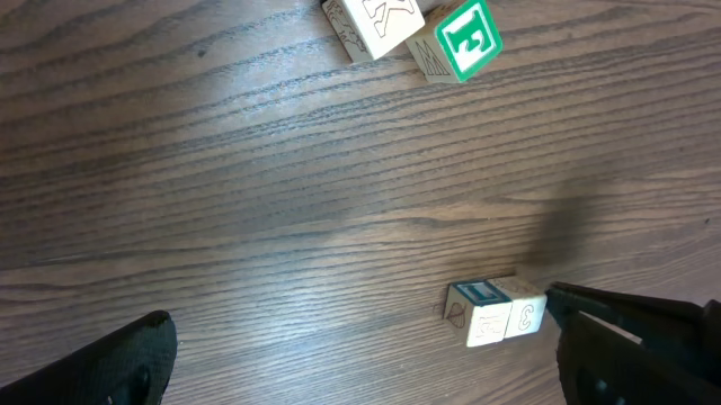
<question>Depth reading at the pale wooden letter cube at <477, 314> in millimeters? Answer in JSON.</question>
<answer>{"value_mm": 228}</answer>
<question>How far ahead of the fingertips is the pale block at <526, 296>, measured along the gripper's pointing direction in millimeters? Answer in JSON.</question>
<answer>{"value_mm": 121}</answer>
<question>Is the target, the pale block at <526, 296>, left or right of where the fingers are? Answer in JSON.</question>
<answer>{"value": "right"}</answer>
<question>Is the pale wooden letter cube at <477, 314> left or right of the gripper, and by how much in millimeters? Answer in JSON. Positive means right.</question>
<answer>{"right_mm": 73}</answer>
